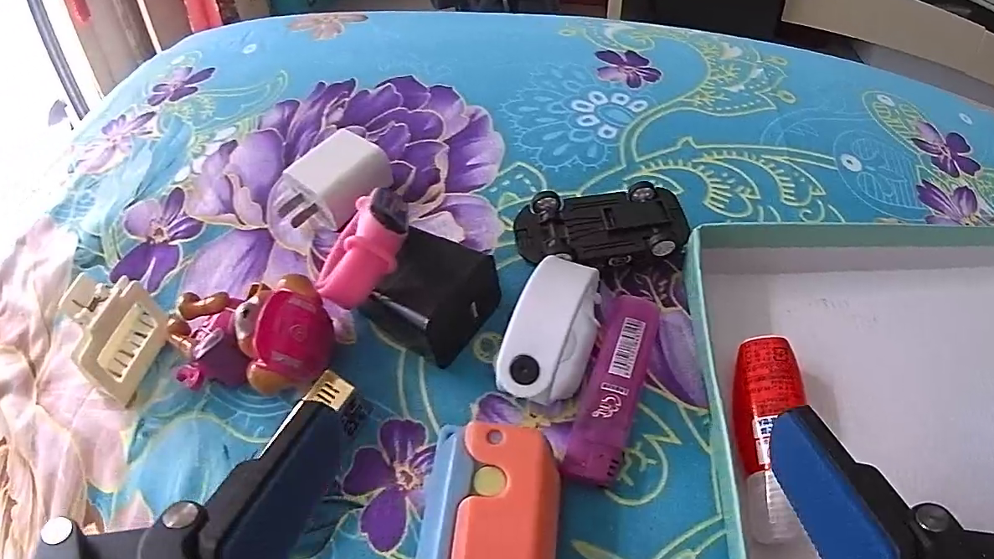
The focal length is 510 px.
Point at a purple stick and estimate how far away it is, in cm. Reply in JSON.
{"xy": [617, 384], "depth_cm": 18.3}
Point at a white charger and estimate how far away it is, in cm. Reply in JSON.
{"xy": [329, 184], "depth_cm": 23.0}
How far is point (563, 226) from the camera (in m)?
0.219
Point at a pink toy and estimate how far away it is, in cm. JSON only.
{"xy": [363, 251], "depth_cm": 17.3}
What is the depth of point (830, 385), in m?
0.188
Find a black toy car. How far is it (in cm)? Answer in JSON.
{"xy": [601, 220], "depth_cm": 21.9}
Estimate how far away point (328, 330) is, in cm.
18.3
